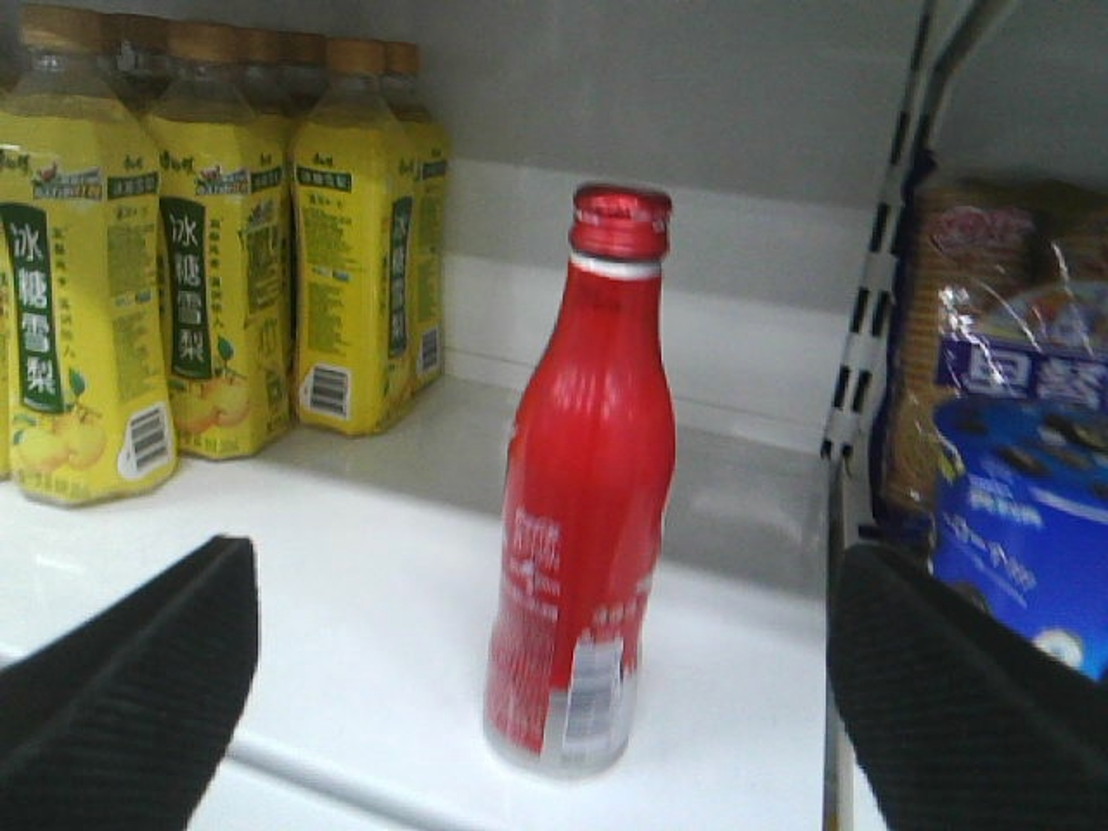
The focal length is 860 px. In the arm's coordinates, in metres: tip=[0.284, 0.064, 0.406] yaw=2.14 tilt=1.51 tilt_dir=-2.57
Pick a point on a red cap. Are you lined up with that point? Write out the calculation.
Red cap: at (620, 224)
Where the gripper would land if lowered vertically: below the image
Gap right in the image ≈ 0.017 m
Gap up in the image ≈ 0.134 m
Image right, in the arm's axes = (cos(yaw), sin(yaw)) = (cos(2.14), sin(2.14)) = (-0.539, 0.842)
Image up, in the arm's axes = (-sin(yaw), cos(yaw)) = (-0.842, -0.539)
Move = gap right × image right + gap up × image up = 0.017 × (-0.539, 0.842) + 0.134 × (-0.842, -0.539) = (-0.122, -0.058) m
Goal = tip + move = (0.284, 0.064) + (-0.122, -0.058) = (0.162, 0.006) m
Length of the move = √((-0.122)² + (-0.058)²) = 0.135 m
Lined up (within 0.02 m)? 0.135 ≥ 0.02, so no
